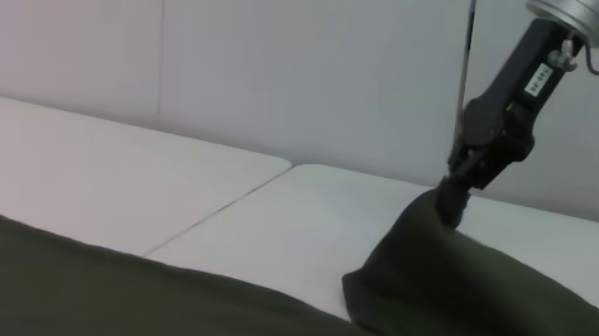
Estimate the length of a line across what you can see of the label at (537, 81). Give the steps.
Physical size ≈ 2.2 cm
Edge pixels: (529, 94), (548, 67)
Size in pixels = √((548 − 529)² + (94 − 67)²) = 33 px
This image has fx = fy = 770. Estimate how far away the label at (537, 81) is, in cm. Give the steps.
Depth = focal length × physical size ÷ size in pixels = 770 × 2.2 ÷ 33 = 51.3 cm
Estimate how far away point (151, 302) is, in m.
0.560
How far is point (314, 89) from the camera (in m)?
0.905
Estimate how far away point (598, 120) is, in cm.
81.5
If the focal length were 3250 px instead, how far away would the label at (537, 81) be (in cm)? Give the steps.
Depth = focal length × physical size ÷ size in pixels = 3250 × 2.2 ÷ 33 = 216.7 cm
